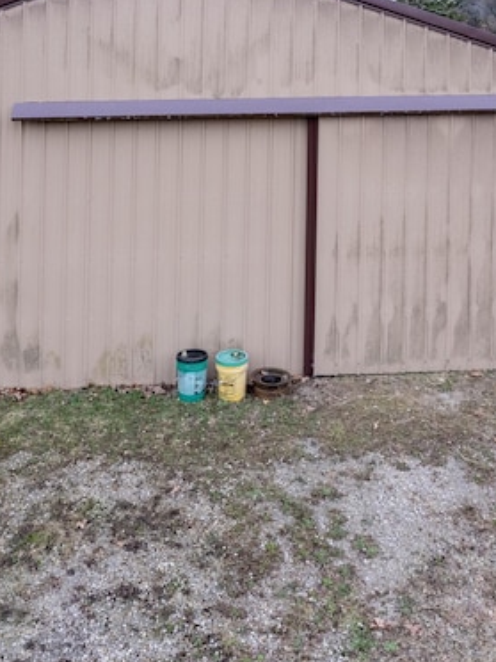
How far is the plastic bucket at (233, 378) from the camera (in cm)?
480.5
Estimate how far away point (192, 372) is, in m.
4.809
